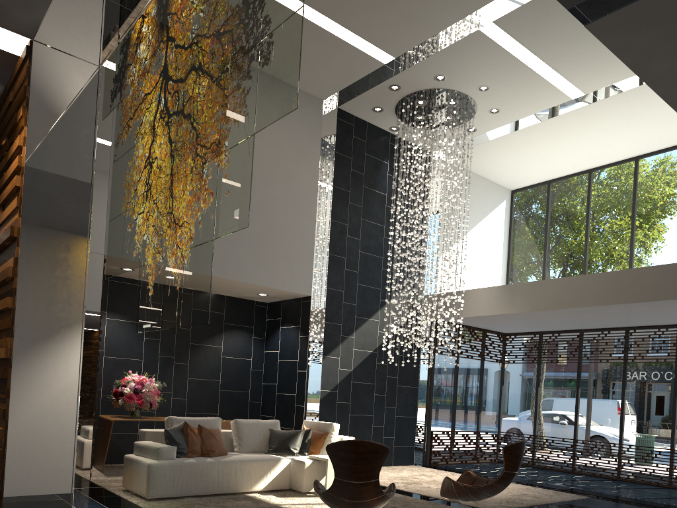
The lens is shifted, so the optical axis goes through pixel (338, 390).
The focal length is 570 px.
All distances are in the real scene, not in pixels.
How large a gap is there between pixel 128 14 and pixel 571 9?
5.98ft

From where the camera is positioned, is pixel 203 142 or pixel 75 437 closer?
pixel 75 437

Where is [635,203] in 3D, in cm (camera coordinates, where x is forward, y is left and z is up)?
(1041, -542, 343)

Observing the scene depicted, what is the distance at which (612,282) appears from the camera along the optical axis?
8.35m

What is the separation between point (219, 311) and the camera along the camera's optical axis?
31.2 feet

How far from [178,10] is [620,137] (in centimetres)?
818

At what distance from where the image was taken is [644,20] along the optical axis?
2275mm

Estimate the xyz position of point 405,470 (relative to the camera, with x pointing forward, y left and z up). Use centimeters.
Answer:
(988, -116, -138)

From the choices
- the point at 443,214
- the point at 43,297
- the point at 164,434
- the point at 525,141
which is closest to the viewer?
the point at 43,297

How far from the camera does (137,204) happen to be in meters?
4.96

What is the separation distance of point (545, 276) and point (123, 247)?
908cm

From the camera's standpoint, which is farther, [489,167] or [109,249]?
[489,167]

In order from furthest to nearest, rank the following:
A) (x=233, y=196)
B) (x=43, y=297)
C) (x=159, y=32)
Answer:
(x=159, y=32)
(x=233, y=196)
(x=43, y=297)

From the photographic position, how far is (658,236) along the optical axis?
33.1ft

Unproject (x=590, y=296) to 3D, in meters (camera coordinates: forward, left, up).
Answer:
(8.59, -3.79, 1.42)

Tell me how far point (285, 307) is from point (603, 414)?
623cm

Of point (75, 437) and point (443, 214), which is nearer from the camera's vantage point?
point (75, 437)

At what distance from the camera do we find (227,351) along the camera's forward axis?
9623 mm

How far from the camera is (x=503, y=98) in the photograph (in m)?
8.74

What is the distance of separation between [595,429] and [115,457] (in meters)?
8.50

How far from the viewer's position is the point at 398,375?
10430mm

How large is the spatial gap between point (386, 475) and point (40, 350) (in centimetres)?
688

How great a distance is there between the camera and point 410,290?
9.68m
